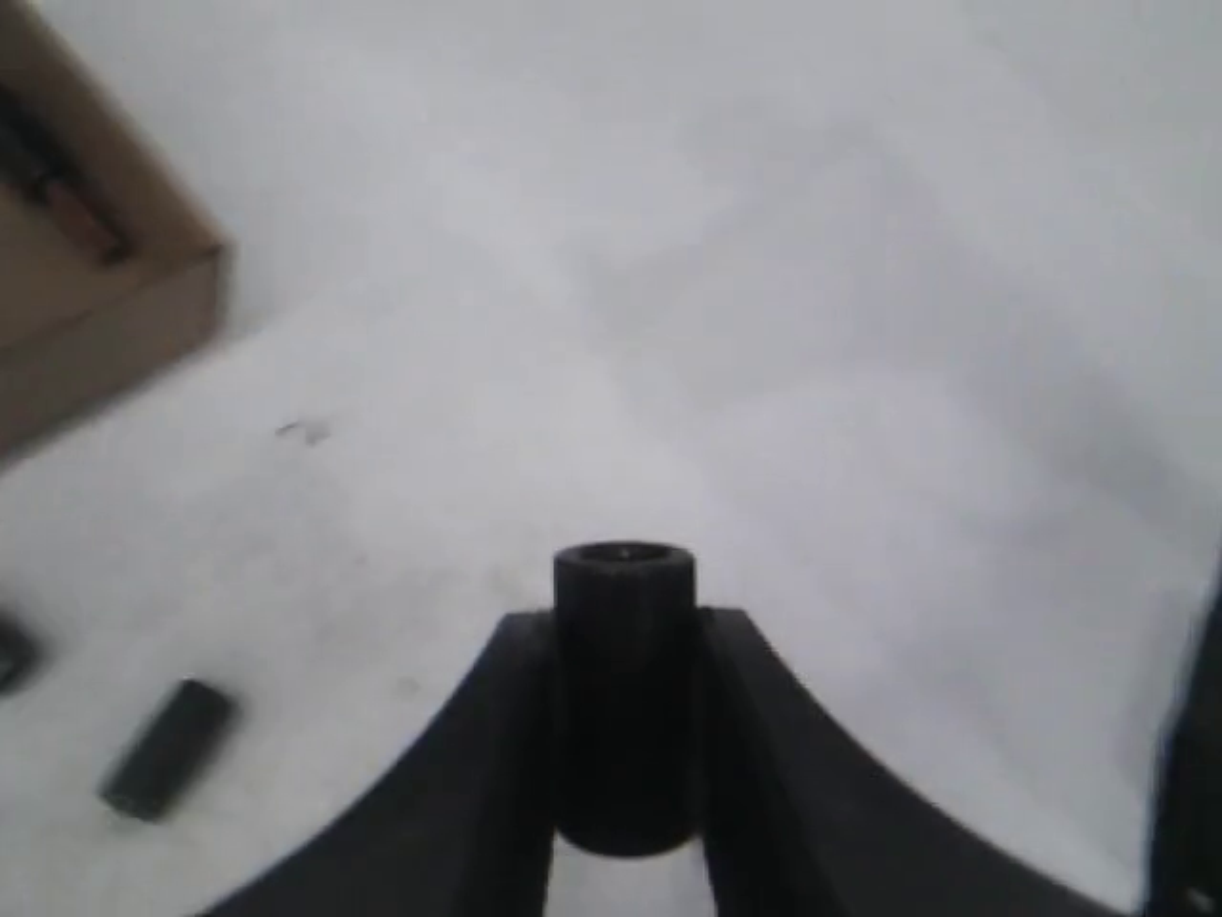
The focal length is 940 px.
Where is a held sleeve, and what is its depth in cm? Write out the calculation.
Position in the image: (625, 575)
Edge pixels: (627, 541), (627, 856)
Apparent span = 856 - 541 = 315 px
True span: about 3.8 cm
Distance from the camera = focal length * true span / apparent span = 940 * 3.8 / 315 = 11.3 cm
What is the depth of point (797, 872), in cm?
6.5
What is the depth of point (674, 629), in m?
0.11
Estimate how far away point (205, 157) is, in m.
0.33
